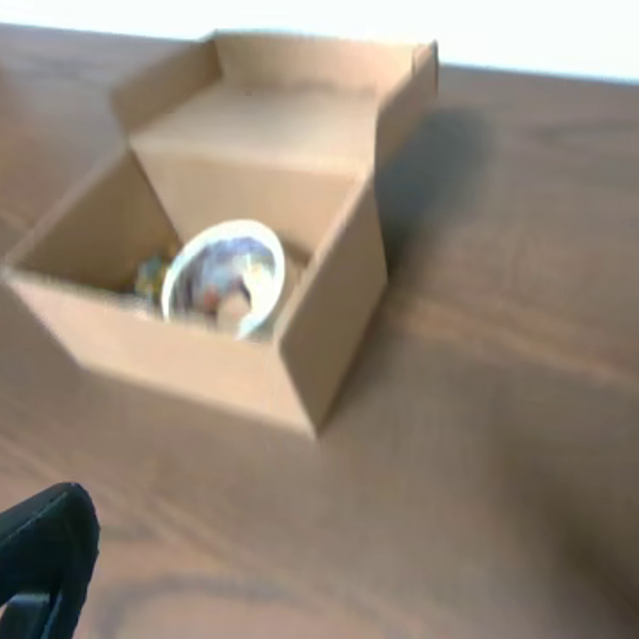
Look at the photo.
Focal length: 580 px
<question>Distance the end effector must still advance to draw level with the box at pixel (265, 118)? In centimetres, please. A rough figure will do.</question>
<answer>35 centimetres</answer>
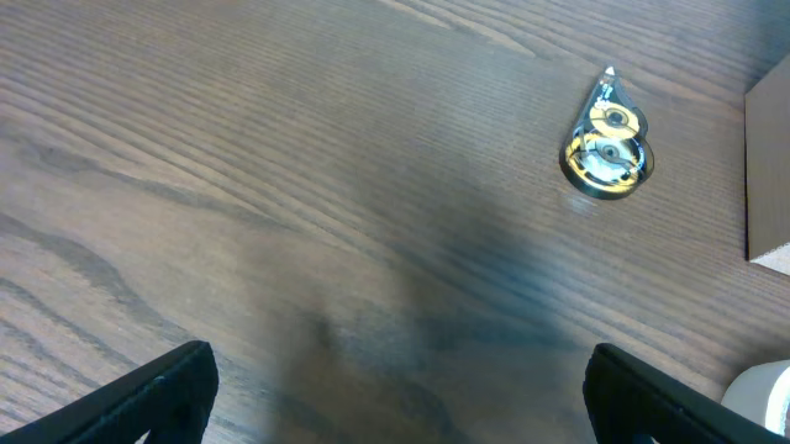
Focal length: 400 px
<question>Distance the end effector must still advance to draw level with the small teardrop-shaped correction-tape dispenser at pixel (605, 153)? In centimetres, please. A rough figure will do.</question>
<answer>14 centimetres</answer>
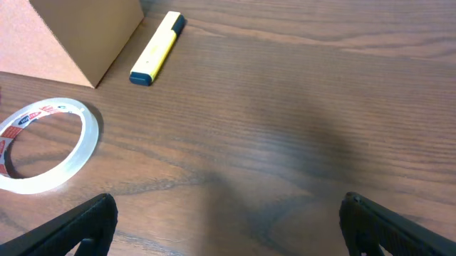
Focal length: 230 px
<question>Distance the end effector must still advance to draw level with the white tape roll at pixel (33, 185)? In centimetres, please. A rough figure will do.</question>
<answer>8 centimetres</answer>
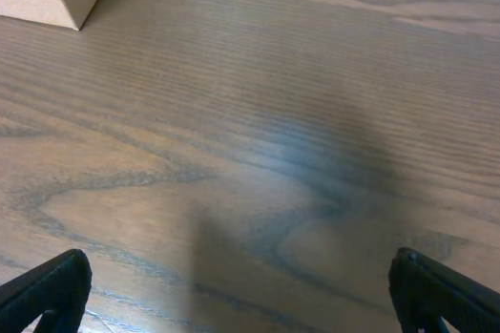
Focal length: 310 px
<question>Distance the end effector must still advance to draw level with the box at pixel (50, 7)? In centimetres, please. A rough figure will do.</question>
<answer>17 centimetres</answer>
